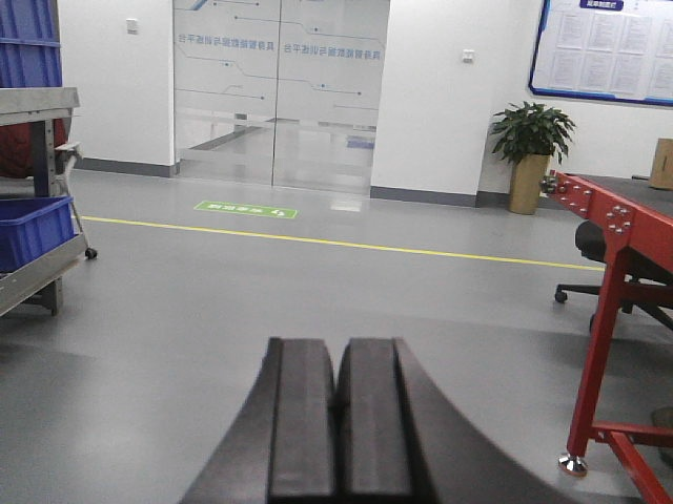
Find the distance between pixel (222, 281) and the camera. Tell me briefly.
It's 2.57 metres away.
Camera-wise, pixel (79, 284) or the red steel-framed table at (602, 336), which is closer? Tell me briefly.
the red steel-framed table at (602, 336)
How far does the camera sit from pixel (105, 362)? Tell me briefly.
Its depth is about 1.81 metres.
Which is more close to camera, pixel (407, 131) or pixel (228, 444)? Tell me briefly.
Going with pixel (228, 444).
What depth does the camera see pixel (233, 446) at? Tell me briefly.
I'd estimate 0.08 metres.
depth from camera for pixel (263, 330)
Tell me briefly.
Estimated at 2.12 metres.
I need the actual distance from the red steel-framed table at (602, 336) to pixel (228, 444), not the on-screen one. Tell me briefly.
I'd say 1.53 metres.
